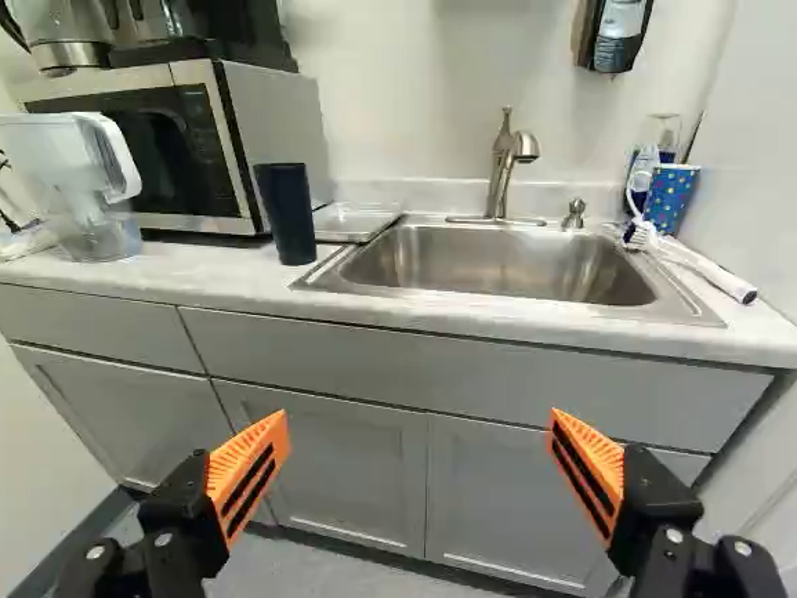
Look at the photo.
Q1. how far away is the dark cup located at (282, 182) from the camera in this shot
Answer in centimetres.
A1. 51.7 centimetres

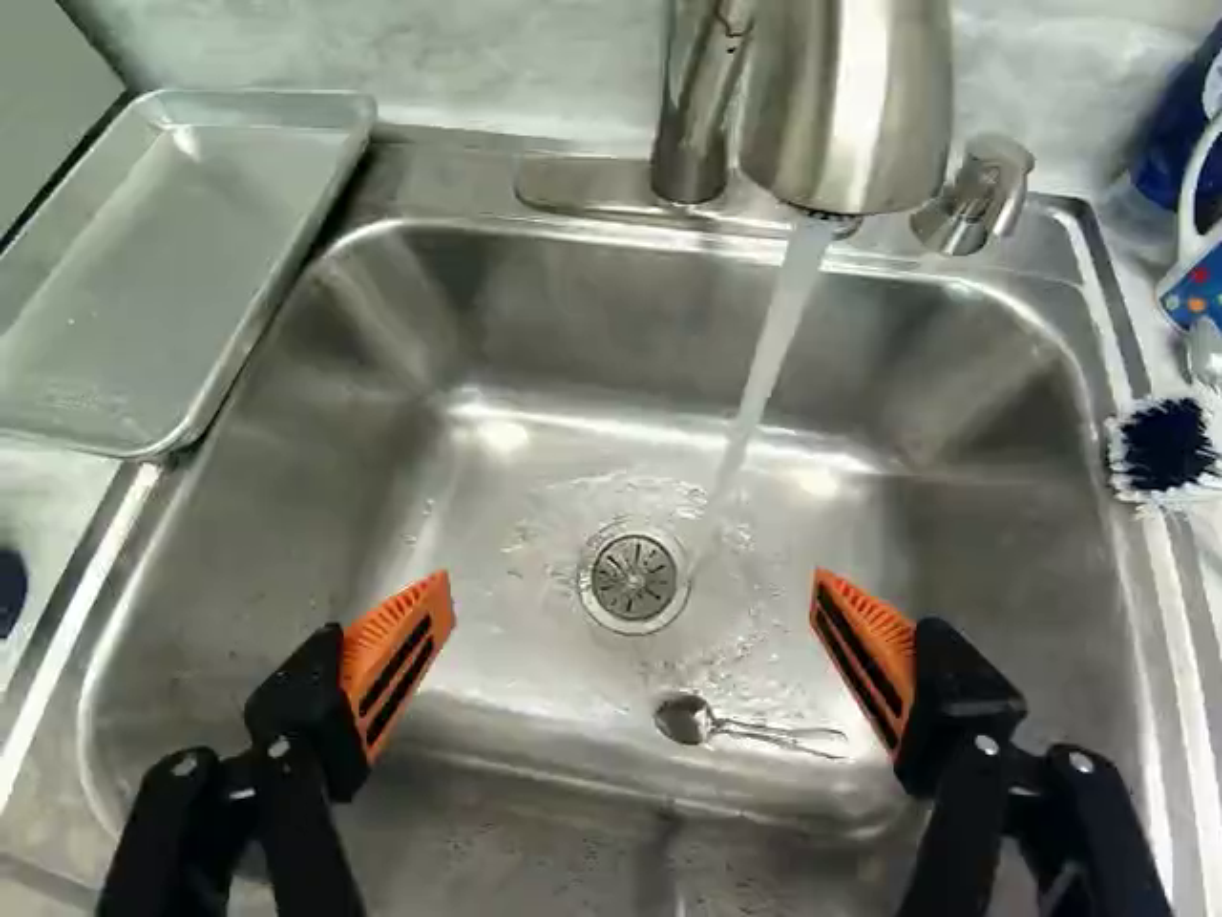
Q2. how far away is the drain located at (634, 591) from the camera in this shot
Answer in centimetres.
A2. 44.5 centimetres

